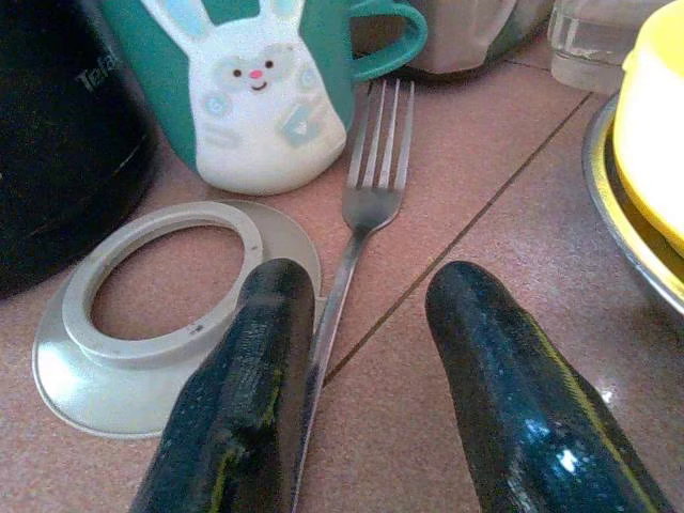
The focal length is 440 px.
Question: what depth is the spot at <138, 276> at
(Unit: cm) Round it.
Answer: 16 cm

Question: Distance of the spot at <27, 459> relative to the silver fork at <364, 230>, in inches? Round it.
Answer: 5 in

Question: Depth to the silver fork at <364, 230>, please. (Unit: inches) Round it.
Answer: 6 in

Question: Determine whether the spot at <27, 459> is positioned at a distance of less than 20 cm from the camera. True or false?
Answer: true

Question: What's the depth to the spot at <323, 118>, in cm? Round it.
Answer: 15 cm

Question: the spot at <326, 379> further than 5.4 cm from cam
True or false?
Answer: true

